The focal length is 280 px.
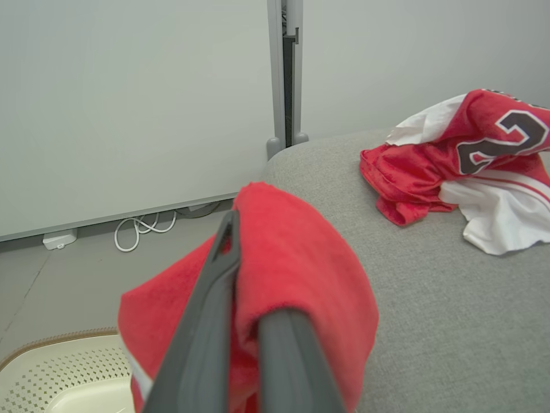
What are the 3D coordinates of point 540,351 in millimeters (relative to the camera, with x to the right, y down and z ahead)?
(190, 104, 207)

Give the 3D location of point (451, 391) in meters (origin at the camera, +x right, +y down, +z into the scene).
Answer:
(0.120, 0.126, 0.196)

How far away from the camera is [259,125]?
734mm

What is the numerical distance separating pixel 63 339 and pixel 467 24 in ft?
3.521

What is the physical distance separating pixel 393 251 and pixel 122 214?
76.9 centimetres

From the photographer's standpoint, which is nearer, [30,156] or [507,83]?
[30,156]

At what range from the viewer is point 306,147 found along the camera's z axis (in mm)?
498

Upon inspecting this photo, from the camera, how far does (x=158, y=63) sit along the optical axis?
0.586 metres

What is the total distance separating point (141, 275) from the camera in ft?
2.335

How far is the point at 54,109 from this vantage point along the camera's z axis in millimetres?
583

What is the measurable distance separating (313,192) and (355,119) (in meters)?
0.491

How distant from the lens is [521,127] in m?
0.239

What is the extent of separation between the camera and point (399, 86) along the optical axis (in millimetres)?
750

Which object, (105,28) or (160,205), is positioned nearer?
(105,28)

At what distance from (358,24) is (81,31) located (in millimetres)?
591

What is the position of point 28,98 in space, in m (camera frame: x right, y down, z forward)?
(-0.551, -0.243, 0.555)

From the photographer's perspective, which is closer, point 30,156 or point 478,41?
point 30,156

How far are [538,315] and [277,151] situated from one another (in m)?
0.639

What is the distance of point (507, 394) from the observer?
0.191m

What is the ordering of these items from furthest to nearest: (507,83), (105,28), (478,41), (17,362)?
(507,83) > (478,41) > (105,28) > (17,362)

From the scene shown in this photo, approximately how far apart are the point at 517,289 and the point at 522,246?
43 mm

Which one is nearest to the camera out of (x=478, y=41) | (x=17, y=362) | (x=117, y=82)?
(x=17, y=362)

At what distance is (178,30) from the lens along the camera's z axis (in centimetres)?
55.9
